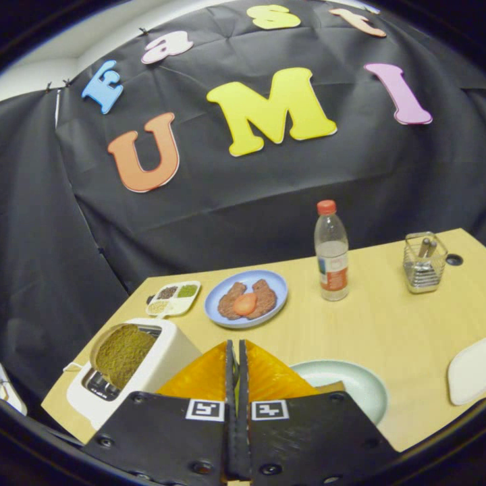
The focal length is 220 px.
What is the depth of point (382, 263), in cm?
49.6
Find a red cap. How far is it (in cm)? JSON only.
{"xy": [326, 206], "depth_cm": 35.8}
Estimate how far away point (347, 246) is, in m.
0.386
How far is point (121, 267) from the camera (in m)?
0.920
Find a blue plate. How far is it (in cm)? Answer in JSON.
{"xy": [248, 277], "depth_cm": 59.6}
